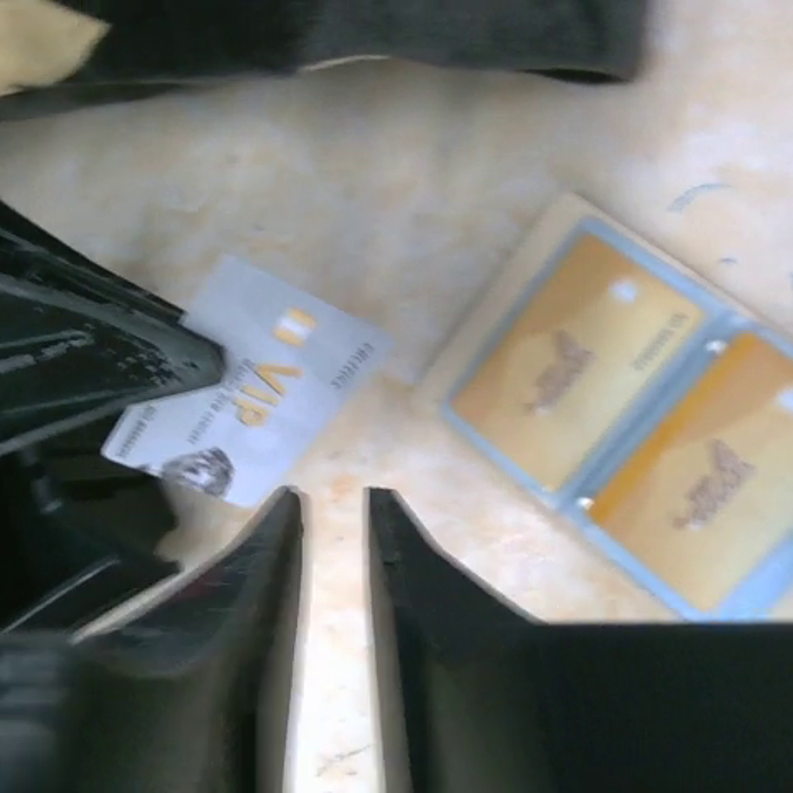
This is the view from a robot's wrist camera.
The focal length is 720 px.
[request] Measure longest side of the gold-orange card located at (597, 334). Give it in millimeters.
[reply] ~86 millimetres.
[request] How wide do my fingers need to spread to hold the gold-orange card located at (597, 334)? Give it in millimeters.
[reply] ~53 millimetres.
[request] If I'm looking through this camera, how far away is the gold-orange card located at (597, 334)? Give it in millimeters.
[reply] ~265 millimetres.
